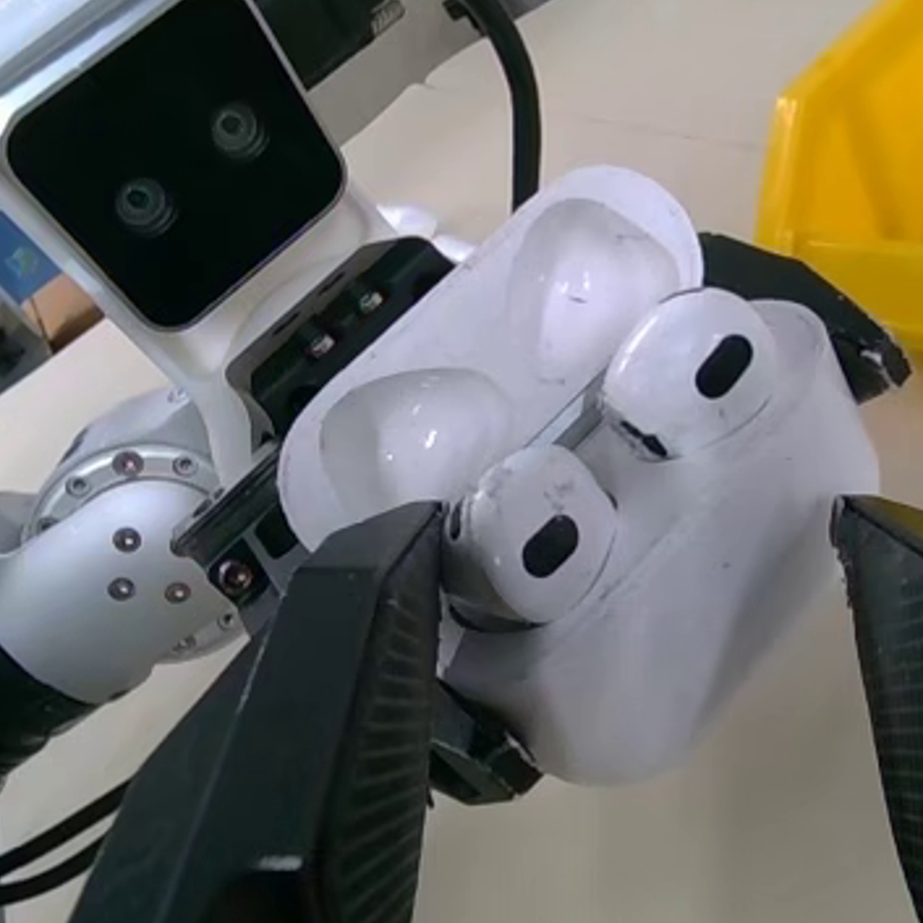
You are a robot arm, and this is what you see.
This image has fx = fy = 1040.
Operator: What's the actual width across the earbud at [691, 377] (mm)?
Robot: The earbud at [691, 377] is roughly 19 mm across.
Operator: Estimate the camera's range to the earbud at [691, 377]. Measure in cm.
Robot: In this image, the depth of the earbud at [691, 377] is roughly 10.6 cm.
